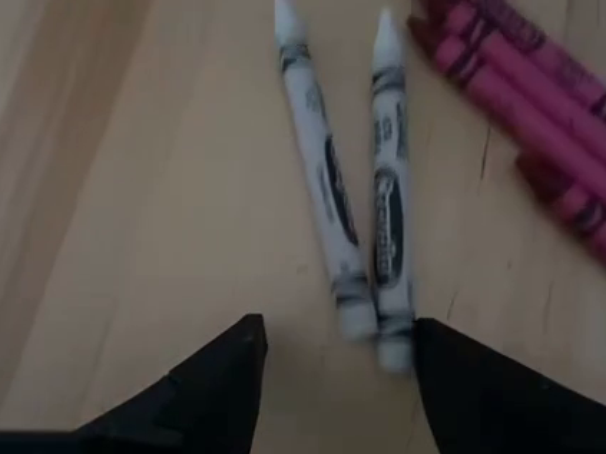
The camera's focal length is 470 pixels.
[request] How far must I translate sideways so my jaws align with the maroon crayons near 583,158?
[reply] right 5.6 centimeters
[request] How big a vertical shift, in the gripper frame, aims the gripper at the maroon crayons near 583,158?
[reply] up 4.1 centimeters
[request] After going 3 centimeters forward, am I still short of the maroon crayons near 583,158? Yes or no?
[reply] no
